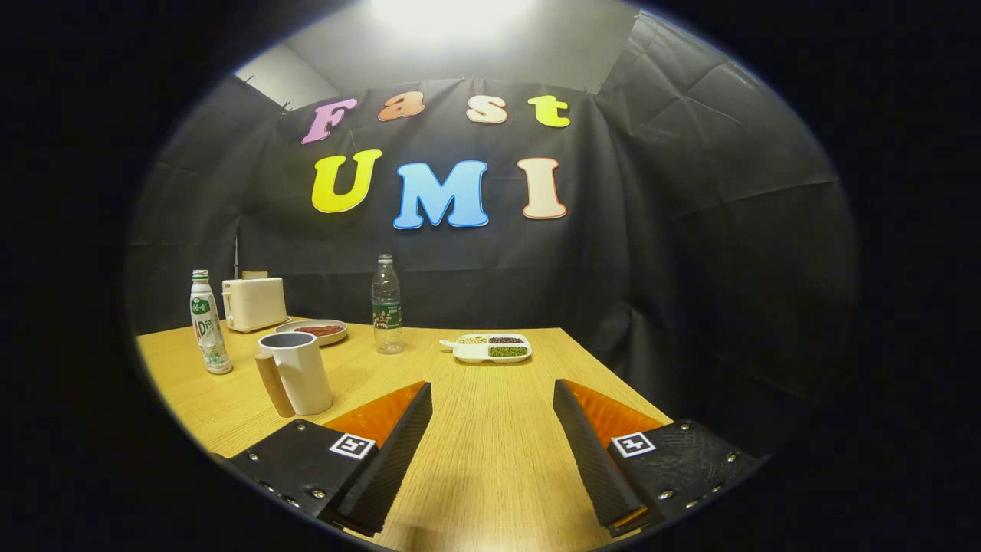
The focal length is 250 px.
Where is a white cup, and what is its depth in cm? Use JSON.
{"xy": [304, 392], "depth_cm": 19.4}
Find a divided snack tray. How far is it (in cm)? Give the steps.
Position in the image: (468, 351)
Opposite edges: (452, 348), (531, 348)
Size in the image = 531 - 452 = 79 px
Physical size ≈ 16.1 cm
Depth = focal length * physical size / size in the image = 250 * 16.1 / 79 = 50.9 cm
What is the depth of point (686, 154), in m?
0.497
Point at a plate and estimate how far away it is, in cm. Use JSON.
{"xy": [325, 340], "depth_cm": 47.1}
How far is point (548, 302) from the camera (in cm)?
86.9
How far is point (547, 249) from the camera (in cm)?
85.8
